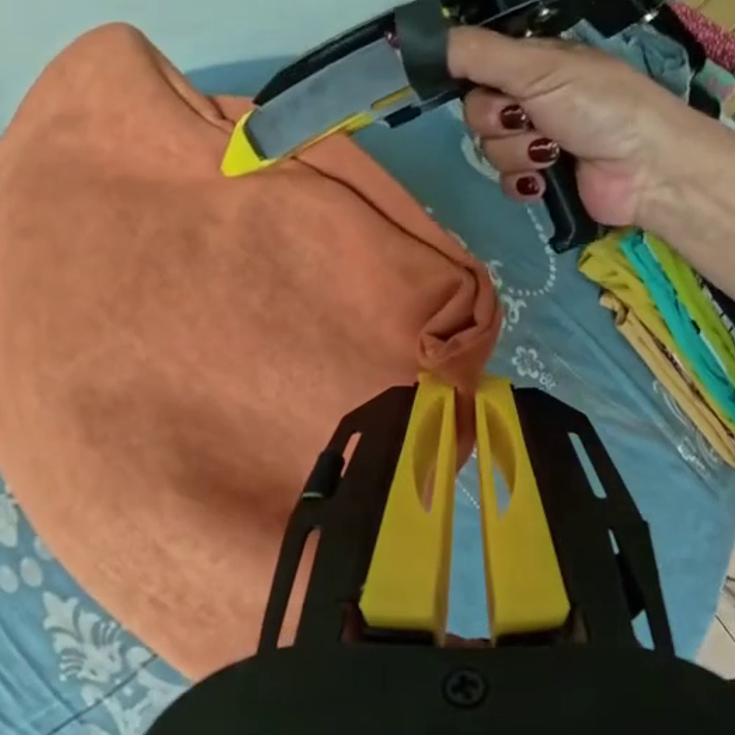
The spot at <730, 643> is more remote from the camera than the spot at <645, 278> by 65.8 cm.
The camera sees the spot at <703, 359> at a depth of 53.2 cm.
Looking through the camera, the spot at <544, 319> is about 58.0 cm away.
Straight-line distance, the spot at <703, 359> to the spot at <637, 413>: 17.9 cm.
